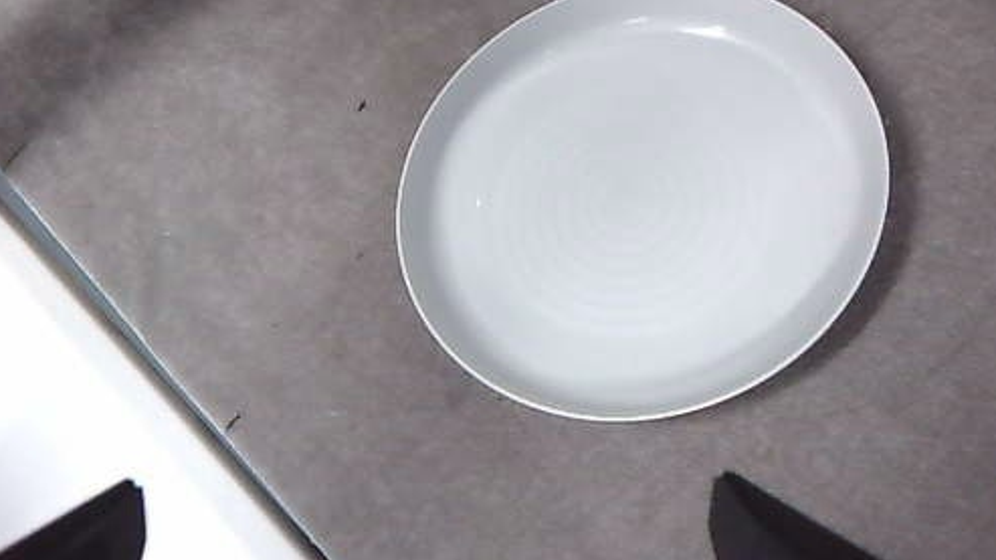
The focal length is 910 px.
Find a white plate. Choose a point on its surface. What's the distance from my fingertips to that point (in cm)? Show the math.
Where the fingertips would meet: at (435, 505), depth ≈ 12.3 cm
White plate: at (643, 189), depth ≈ 36.3 cm
Forward = object depth − fingertip depth = 36.3 − 12.3 = 24.0 cm
Right of the fingertips ≈ 8.5 cm
Down from the fingertips ≈ -6.8 cm
Straight-line distance = √(forward² + right² + down²) = √(24.0² + 8.5² + (-6.8)²) = 26.4 cm
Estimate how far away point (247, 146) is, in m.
0.452
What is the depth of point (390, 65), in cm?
43.6
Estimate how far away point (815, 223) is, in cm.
33.2
